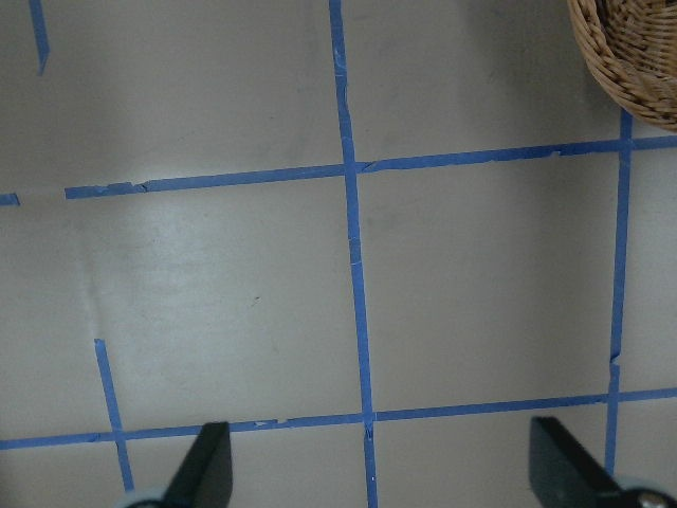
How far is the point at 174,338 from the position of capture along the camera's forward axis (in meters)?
0.458

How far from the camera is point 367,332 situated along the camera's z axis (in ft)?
1.497

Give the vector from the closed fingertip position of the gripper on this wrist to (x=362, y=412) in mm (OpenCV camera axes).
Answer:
(9, 95, 315)

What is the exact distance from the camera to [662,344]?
459 mm

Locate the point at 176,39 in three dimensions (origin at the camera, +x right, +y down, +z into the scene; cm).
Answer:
(-13.3, -17.4, 39.9)

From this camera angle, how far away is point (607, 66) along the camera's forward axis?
13.34 inches

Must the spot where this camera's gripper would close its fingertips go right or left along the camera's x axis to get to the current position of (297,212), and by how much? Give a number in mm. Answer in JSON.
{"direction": "left", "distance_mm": 49}

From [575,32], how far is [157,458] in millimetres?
517

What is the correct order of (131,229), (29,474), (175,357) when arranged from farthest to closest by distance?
(29,474), (175,357), (131,229)

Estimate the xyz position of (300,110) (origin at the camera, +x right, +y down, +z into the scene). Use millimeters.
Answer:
(-33, -120, 411)

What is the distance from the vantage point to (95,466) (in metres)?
0.490

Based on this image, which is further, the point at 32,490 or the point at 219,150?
the point at 32,490

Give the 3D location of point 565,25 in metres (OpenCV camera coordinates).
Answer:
(0.181, -0.184, 0.396)

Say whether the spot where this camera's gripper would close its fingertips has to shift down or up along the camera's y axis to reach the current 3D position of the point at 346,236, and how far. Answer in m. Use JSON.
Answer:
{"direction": "up", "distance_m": 0.073}

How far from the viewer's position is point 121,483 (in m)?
0.494

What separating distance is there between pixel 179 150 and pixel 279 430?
27.8 centimetres

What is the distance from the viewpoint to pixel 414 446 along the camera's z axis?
483mm

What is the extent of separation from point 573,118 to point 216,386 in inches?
15.74

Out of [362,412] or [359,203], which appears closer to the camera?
[359,203]

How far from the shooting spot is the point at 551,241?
436mm

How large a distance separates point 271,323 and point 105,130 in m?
0.219

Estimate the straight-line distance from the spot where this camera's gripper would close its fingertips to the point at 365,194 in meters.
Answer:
0.288

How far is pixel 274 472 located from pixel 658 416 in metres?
0.380

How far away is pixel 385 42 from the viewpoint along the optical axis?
39.9 centimetres

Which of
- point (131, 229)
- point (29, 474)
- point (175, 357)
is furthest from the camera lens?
point (29, 474)

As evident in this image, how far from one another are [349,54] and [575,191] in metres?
0.226

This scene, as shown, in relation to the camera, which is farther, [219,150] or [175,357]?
[175,357]
